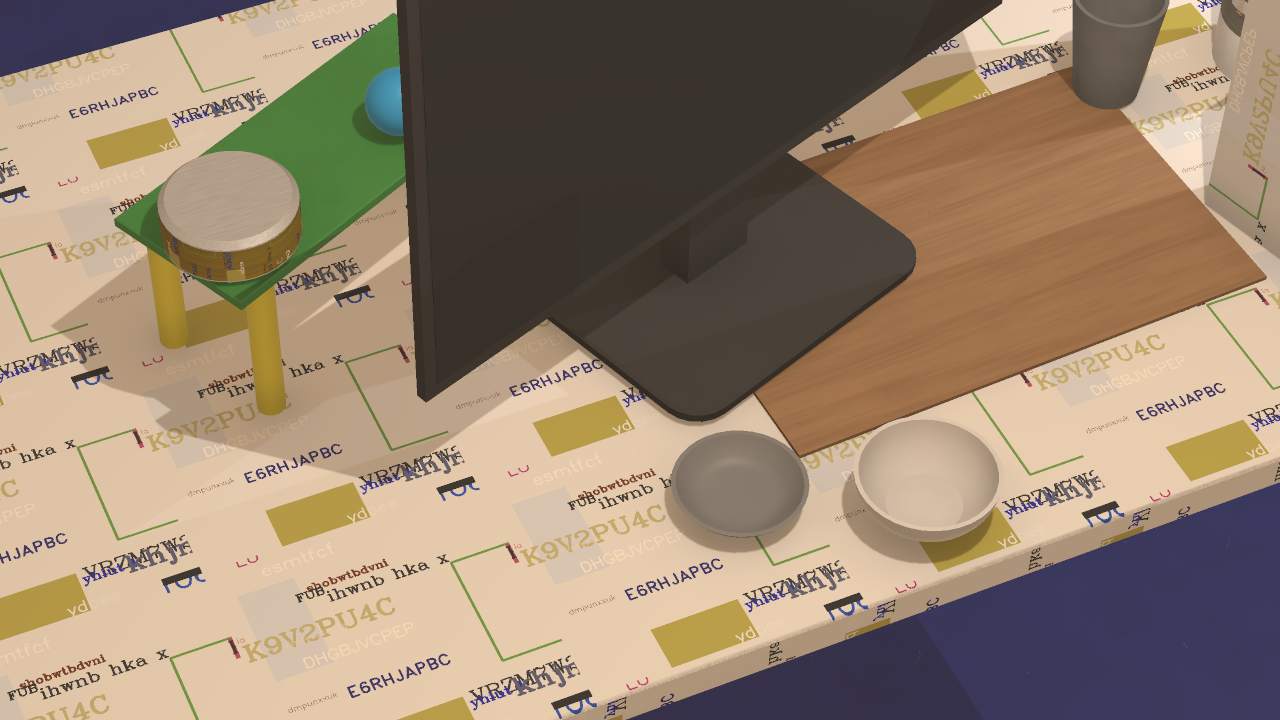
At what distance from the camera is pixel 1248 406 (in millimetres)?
1978

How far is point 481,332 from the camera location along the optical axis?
1.853 m

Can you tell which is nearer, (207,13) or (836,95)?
(836,95)

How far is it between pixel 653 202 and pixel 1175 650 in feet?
3.246

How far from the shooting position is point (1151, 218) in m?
2.086

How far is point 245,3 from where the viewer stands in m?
3.263

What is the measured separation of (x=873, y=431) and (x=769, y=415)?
0.081m

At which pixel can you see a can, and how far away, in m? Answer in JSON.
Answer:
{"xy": [230, 216], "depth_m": 1.855}

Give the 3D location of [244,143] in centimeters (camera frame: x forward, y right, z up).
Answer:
(194.7, -24.7, 13.5)

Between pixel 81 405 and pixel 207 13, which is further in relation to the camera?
pixel 207 13

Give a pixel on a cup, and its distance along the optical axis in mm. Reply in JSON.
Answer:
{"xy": [1113, 48], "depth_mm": 2105}

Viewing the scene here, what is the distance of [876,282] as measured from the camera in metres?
2.027

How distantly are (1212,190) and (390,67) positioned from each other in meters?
0.556

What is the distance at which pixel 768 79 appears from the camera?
6.338 feet

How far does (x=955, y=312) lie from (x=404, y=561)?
40.5cm

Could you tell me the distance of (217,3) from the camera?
3.262 metres

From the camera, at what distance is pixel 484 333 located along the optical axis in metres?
1.856

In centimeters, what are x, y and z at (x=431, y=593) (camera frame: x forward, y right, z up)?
(186.6, -12.5, -14.0)

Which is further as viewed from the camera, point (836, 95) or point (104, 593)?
point (836, 95)
